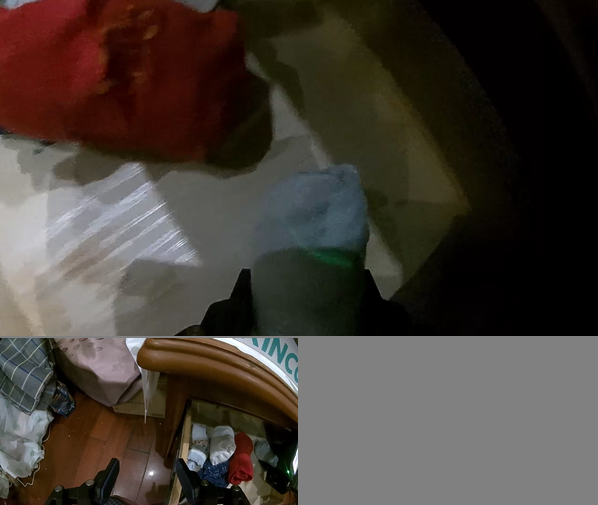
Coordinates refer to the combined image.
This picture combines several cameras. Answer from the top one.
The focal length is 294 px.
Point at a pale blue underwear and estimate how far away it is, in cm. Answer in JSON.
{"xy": [311, 260], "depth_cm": 9.5}
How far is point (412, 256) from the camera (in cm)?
16.0
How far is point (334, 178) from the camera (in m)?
0.10
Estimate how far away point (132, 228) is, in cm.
11.2
